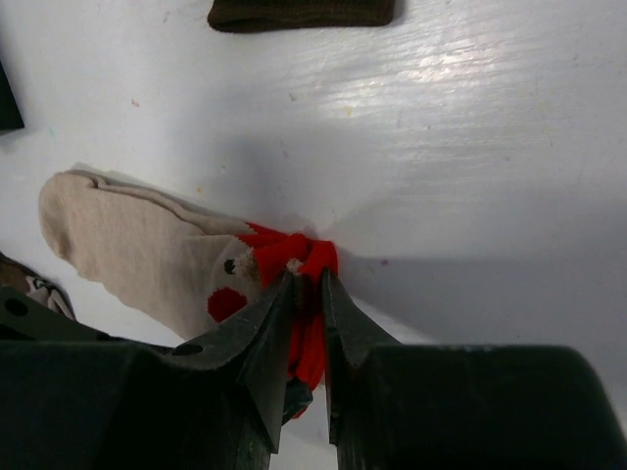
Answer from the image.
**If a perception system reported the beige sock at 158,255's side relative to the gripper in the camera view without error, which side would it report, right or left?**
Left.

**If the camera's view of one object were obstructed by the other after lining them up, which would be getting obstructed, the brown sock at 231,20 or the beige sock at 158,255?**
The beige sock.

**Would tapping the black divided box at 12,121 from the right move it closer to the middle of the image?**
No.

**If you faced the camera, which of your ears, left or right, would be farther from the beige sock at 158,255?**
Left.

